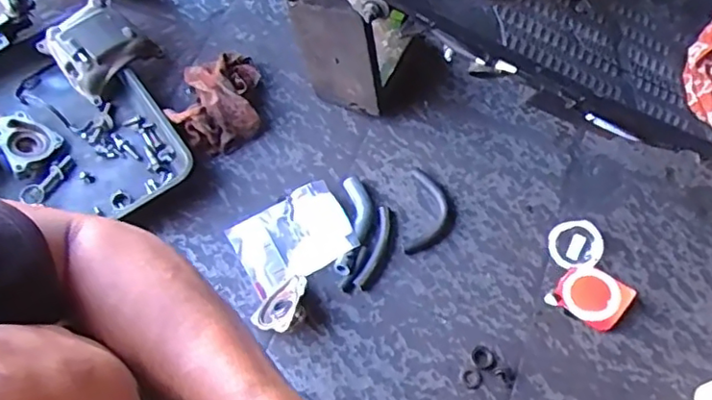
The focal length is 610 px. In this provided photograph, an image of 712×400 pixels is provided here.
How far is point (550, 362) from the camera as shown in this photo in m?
0.754

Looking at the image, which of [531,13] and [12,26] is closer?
[531,13]

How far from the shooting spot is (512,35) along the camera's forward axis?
1.778ft

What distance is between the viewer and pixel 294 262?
0.790 metres

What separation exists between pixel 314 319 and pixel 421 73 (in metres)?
0.400

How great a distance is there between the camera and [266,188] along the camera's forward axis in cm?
85.7

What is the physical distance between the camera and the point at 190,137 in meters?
0.856

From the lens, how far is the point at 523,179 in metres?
0.861

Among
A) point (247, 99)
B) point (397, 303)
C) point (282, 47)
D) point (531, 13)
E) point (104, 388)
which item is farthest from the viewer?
point (282, 47)

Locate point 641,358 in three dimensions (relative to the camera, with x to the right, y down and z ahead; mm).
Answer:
(355, 196, 754)

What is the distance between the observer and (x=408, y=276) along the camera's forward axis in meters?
0.799

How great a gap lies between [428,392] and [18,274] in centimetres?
53.0

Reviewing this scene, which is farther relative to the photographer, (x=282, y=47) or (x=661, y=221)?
(x=282, y=47)

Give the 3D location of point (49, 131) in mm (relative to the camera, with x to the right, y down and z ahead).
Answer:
(-437, -98, 862)

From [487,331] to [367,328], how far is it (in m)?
0.152

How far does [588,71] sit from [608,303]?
34.8cm

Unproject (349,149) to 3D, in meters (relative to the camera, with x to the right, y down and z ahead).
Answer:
(-0.010, -0.074, 0.882)

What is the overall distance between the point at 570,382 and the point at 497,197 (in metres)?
0.258

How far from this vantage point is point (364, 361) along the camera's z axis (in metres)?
0.750

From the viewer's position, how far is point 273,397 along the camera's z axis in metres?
0.316

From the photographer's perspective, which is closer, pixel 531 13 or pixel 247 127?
pixel 531 13

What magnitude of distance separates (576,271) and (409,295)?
222 mm

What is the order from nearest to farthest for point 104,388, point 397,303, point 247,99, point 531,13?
point 104,388 < point 531,13 < point 397,303 < point 247,99
